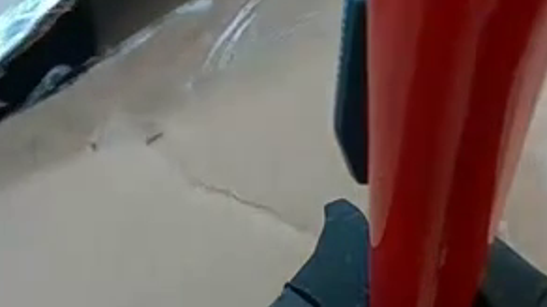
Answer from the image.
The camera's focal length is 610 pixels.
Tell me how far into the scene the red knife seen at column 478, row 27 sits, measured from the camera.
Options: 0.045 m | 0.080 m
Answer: 0.045 m
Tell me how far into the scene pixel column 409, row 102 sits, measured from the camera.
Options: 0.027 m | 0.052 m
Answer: 0.052 m
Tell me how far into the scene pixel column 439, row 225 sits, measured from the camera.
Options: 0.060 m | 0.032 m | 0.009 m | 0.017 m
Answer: 0.060 m
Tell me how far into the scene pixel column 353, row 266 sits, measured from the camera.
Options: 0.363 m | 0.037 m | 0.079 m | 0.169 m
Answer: 0.079 m
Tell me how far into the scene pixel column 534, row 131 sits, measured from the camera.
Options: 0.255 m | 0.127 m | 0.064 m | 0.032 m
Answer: 0.255 m
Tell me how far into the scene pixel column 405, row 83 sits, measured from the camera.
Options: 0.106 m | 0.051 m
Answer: 0.051 m
